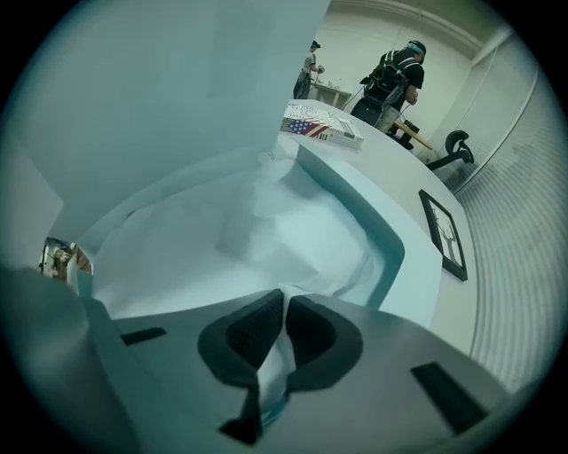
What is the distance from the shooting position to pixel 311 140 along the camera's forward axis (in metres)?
0.280

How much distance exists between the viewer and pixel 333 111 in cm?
51.1

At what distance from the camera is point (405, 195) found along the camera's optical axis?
23.6 cm

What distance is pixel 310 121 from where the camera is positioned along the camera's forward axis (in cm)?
26.5

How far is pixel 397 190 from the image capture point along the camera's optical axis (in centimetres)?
23.9

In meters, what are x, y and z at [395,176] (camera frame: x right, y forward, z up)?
(0.285, 0.271, 0.125)

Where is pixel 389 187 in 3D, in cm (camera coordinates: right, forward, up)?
(22.6, 23.7, 8.0)

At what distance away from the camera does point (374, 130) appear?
0.466m

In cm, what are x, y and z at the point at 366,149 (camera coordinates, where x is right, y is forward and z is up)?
(23.5, 31.5, 21.5)

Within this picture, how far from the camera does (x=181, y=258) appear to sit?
12.5cm

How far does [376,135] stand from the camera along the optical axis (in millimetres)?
431

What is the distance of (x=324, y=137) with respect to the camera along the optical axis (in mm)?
286
